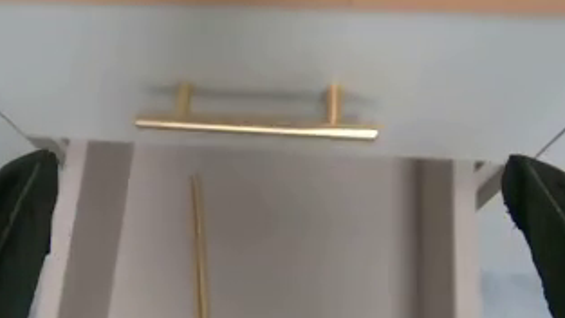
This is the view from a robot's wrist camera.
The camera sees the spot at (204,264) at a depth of fifty-seven centimetres.
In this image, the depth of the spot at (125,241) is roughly fifty-eight centimetres.
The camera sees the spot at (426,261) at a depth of fifty-six centimetres.
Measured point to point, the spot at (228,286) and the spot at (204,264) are three centimetres apart.
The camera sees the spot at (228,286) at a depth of fifty-six centimetres.
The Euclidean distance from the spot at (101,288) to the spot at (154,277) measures five centimetres.
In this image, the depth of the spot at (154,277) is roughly fifty-seven centimetres.
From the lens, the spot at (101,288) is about fifty-four centimetres away.
